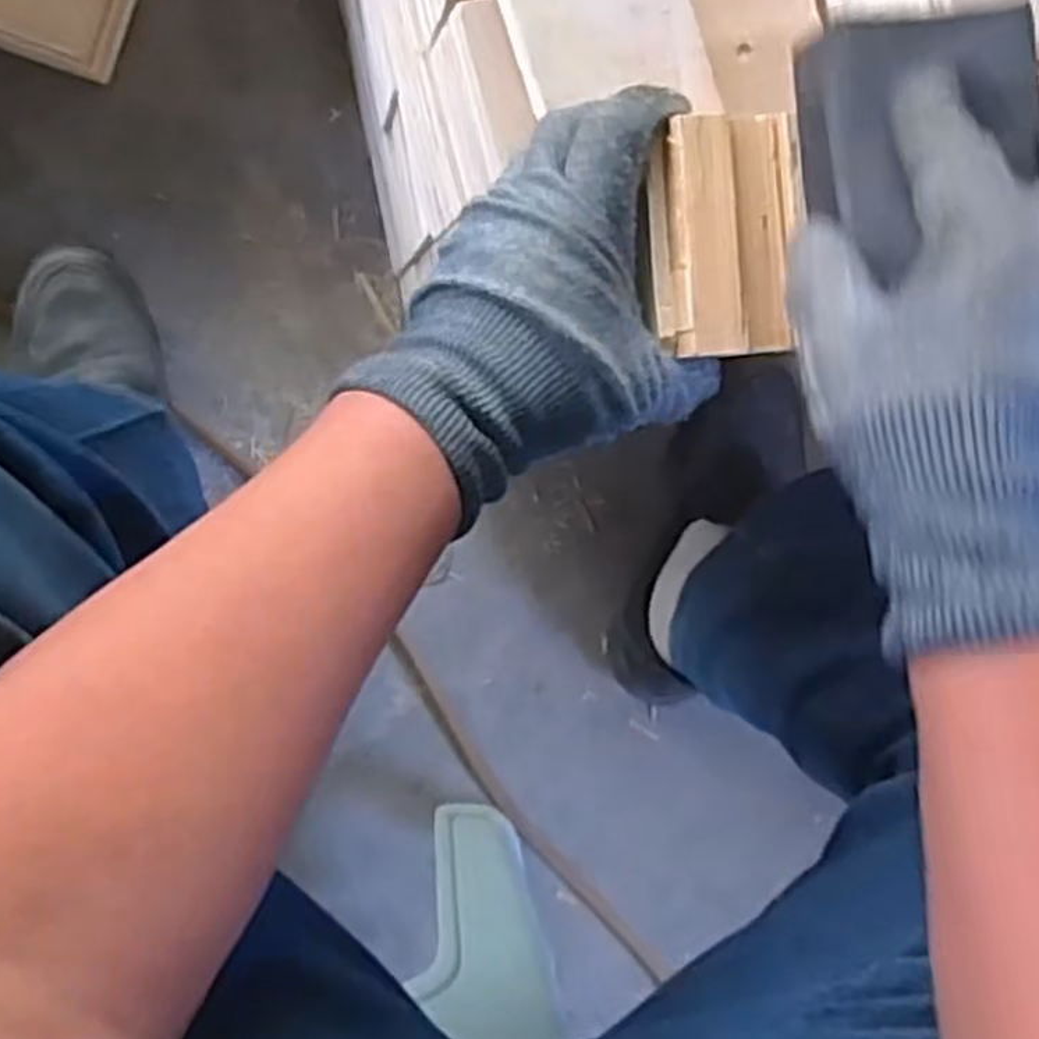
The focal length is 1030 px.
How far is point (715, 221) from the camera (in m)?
0.389
